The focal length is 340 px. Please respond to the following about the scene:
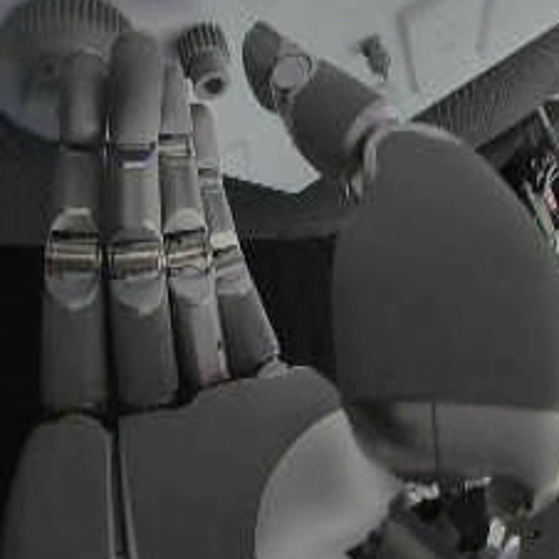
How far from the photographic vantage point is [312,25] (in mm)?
142

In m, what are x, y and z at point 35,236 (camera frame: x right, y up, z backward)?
(-0.209, 0.019, -0.243)

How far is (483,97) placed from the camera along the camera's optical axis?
13.61 inches

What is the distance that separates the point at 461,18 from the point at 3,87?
0.246m

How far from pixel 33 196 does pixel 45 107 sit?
0.374 feet

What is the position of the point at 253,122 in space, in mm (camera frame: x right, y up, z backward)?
(-17, 81, -206)

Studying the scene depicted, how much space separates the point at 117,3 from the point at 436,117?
0.352 meters

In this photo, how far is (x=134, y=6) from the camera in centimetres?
9.8

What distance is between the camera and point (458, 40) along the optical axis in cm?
18.6

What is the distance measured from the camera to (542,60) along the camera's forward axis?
0.304 metres

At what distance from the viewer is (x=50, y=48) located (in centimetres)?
8.4

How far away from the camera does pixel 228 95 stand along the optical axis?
0.171 metres

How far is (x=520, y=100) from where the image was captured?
426mm

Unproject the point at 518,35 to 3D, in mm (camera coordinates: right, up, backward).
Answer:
(217, 162, -215)

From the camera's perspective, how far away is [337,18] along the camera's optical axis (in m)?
0.142
